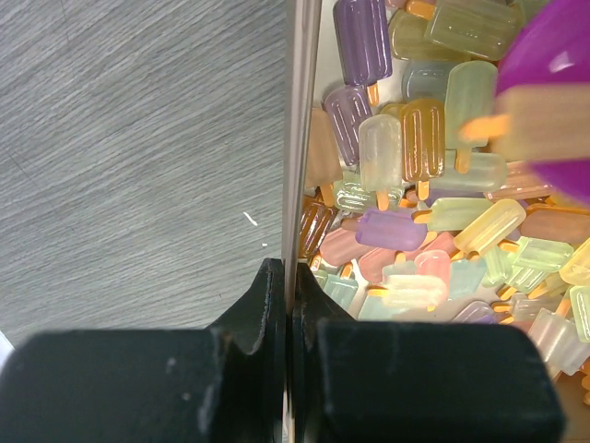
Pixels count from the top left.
Seen from the camera, pixel [304, 301] lies at a depth of 3.8 inches.
In this image, the depth of pixel [194, 113] is roughly 7.7 inches.
From the lens, pixel [513, 77] is about 5.1 inches away.
